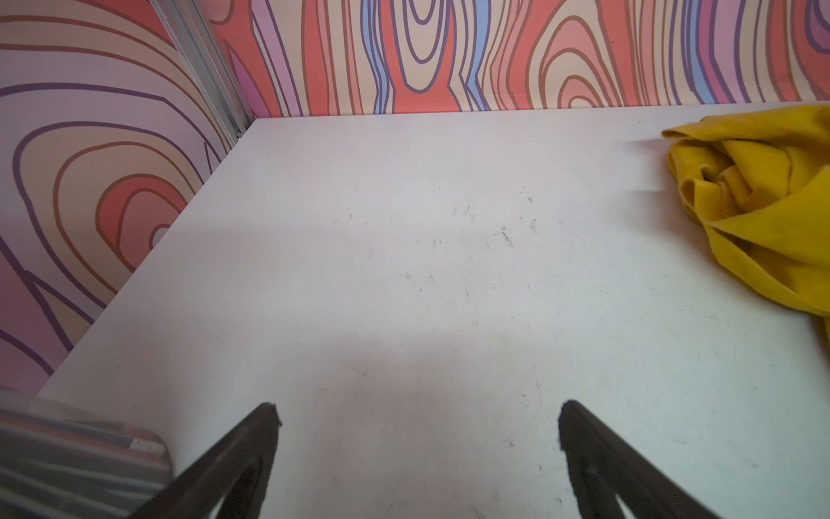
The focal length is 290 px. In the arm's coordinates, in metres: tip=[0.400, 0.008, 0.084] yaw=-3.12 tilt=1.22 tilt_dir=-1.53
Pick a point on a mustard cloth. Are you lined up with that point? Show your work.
Mustard cloth: at (748, 163)
Where the gripper would land if lowered vertically: (420, 467)
Offset right in the picture ≈ 0.230 m
Offset up in the picture ≈ 0.149 m
Picture right, in the arm's axes = (cos(yaw), sin(yaw)) = (cos(-3.12), sin(-3.12)) = (-1.000, -0.022)
Picture up, in the arm's axes = (-sin(yaw), cos(yaw)) = (0.022, -1.000)
Move = offset right · picture right + offset up · picture up = 0.230 · (-1.000, -0.022) + 0.149 · (0.022, -1.000) = (-0.227, -0.154) m
Target = tip + move = (0.400, 0.008) + (-0.227, -0.154) = (0.173, -0.146) m
Length of the move = √((-0.227)² + (-0.154)²) = 0.274 m
Lined up (within 0.02 m)? 0.274 ≥ 0.02, so no
